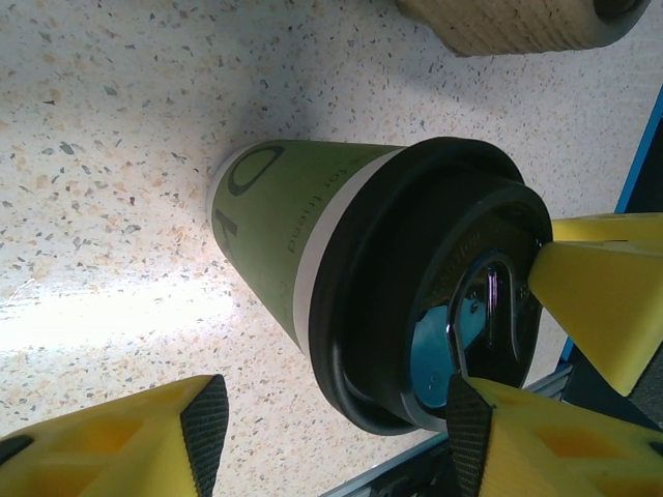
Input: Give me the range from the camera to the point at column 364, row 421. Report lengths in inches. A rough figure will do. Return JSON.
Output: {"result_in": 4}
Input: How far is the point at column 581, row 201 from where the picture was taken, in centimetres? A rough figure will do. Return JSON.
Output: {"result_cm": 43}
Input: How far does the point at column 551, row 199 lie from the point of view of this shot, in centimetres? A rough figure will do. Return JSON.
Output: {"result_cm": 39}
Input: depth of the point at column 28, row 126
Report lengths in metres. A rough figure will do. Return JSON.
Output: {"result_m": 0.14}
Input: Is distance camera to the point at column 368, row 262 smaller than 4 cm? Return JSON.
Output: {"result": false}
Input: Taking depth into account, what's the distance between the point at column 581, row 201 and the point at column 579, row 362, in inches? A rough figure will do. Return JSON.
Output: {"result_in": 12}
